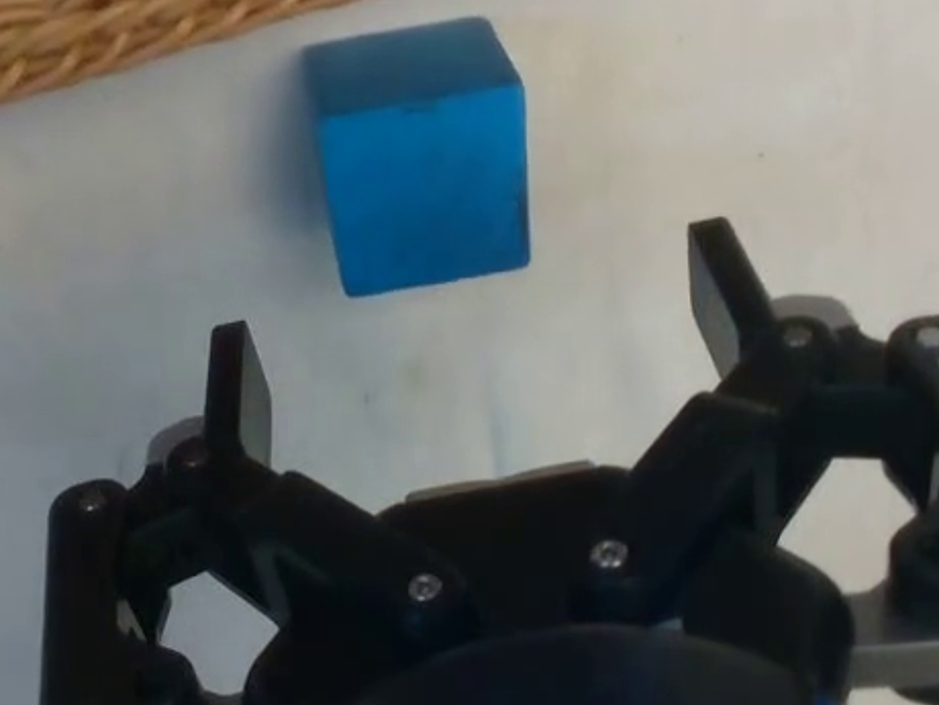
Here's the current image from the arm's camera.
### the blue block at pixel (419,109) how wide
1.9 inches

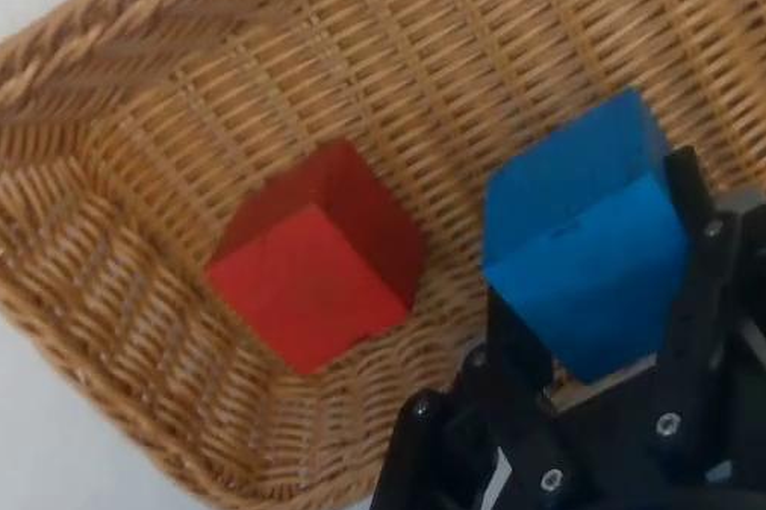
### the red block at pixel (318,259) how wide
2.6 inches

